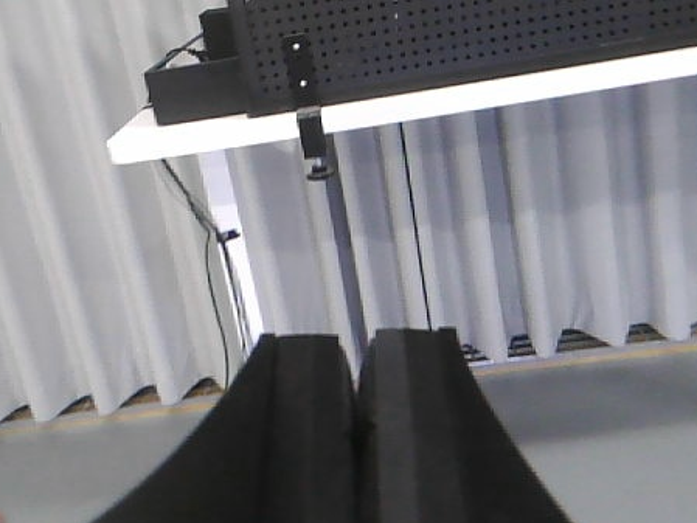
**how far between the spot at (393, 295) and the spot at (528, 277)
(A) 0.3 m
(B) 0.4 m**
A

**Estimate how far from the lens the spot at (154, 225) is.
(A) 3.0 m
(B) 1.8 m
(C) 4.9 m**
B

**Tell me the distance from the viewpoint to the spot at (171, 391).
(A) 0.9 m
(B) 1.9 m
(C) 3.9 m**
B

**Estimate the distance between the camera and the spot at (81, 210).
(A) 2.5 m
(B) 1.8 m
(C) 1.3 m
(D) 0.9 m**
B

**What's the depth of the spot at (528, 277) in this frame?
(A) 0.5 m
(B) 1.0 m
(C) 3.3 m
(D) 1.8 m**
D

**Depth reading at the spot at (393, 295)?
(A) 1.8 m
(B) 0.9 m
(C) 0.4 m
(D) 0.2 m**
A

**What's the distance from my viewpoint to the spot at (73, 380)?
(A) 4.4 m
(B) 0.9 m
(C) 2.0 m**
C

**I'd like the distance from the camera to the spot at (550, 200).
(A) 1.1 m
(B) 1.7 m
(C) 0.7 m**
B

